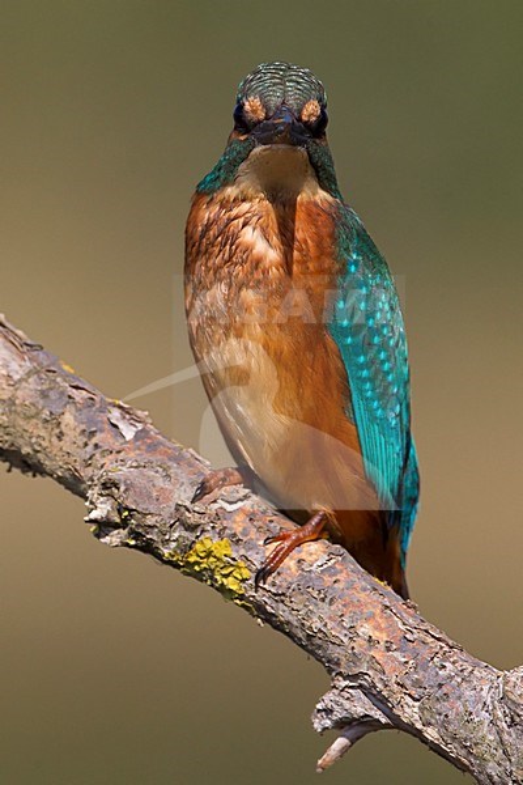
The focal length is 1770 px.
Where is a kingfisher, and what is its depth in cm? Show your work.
Location: (302, 332)
Edge pixels: (247, 77), (400, 595)
Size in pixels = sqrt((400 - 247)^2 + (595 - 77)^2) = 540 px
Real size ≈ 12.7 cm
Depth = focal length * real size / size in pixels = 1770 * 12.7 / 540 = 41.6 cm
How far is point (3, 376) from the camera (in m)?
0.436
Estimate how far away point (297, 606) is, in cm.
39.1
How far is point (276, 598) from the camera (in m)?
0.393
